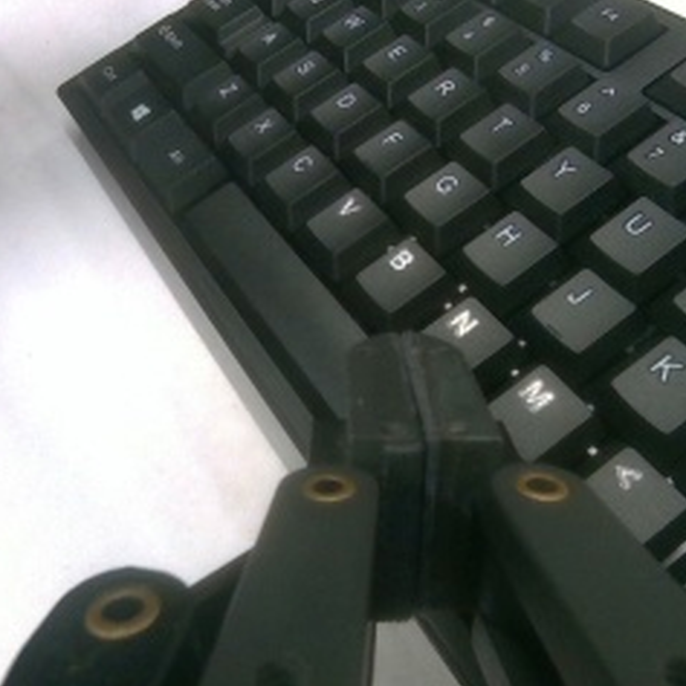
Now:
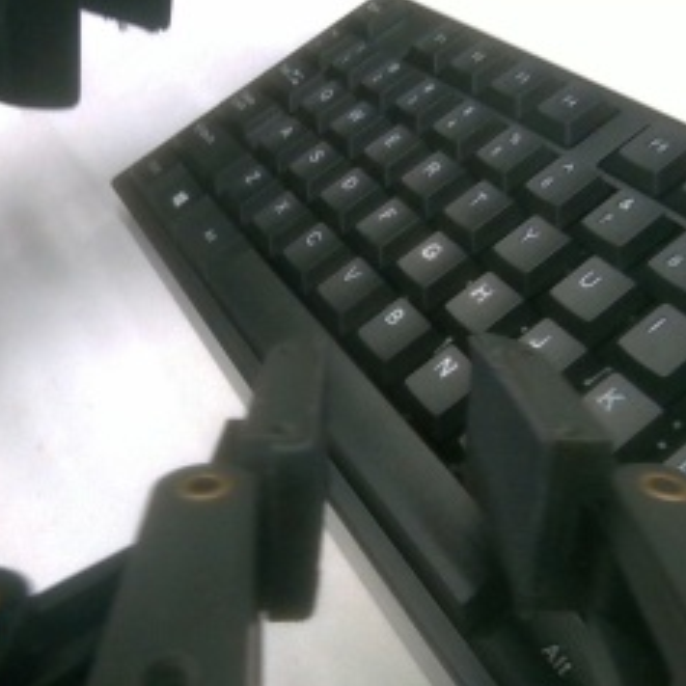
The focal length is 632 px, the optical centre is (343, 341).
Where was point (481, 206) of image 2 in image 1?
[505, 134]
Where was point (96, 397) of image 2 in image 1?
[37, 345]
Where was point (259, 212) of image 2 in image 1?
[236, 131]
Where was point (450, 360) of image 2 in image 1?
[468, 315]
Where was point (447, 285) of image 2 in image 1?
[464, 225]
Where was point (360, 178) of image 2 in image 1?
[358, 95]
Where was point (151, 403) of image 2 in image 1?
[103, 354]
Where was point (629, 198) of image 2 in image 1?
[683, 130]
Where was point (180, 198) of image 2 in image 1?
[141, 111]
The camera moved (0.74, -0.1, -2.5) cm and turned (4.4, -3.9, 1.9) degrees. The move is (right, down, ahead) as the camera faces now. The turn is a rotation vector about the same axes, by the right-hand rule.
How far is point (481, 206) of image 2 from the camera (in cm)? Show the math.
In image 1: (505, 134)
Lens distortion: small
With the camera's turn undone = (505, 134) rotated by (-4.4, 3.9, -1.9) degrees = (541, 177)
Shift in x = 541 - 481 = 60 px
Pixels from centre = 541 - 343 = 198 px
Depth = (focal length * move right - pixels from centre * move ahead) / shift = (632 * 0.74 - 198 * (-2.5)) / 60 = (467.68 - (-495)) / 60 = 962.68 / 60 = 16.0 cm
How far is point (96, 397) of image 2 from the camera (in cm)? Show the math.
In image 1: (37, 345)
Lens distortion: small
With the camera's turn undone = (37, 345) rotated by (-4.4, 3.9, -1.9) degrees = (88, 402)
Shift in x = 88 - 96 = -8 px, too small to triangulate
Estimated depth: about 18.9 cm
